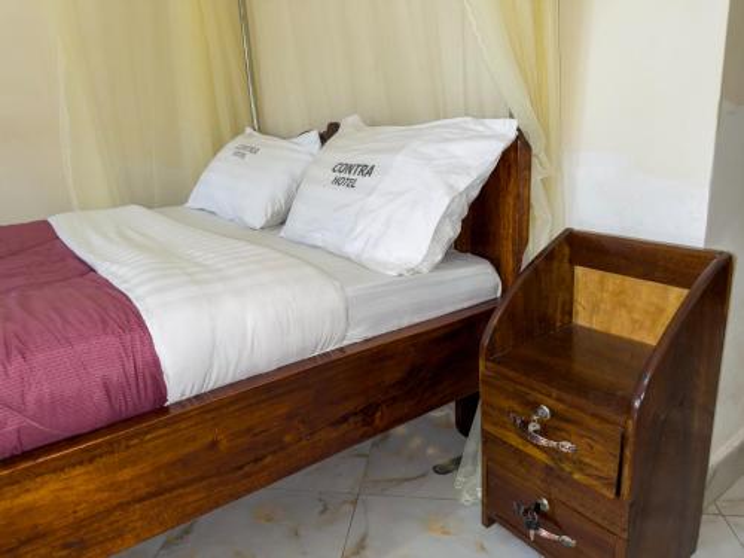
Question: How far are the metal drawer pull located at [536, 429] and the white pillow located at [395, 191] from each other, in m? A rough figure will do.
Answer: 0.7 m.

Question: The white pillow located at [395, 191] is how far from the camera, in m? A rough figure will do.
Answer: 2.0 m.

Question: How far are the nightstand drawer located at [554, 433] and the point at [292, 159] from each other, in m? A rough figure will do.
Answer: 1.3 m.

